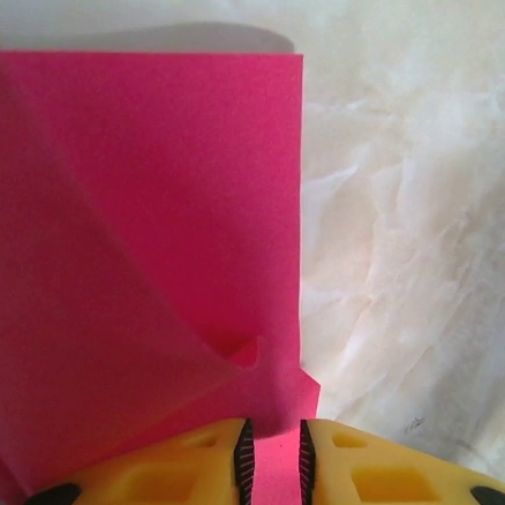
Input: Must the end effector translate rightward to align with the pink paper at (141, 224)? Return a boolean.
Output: false
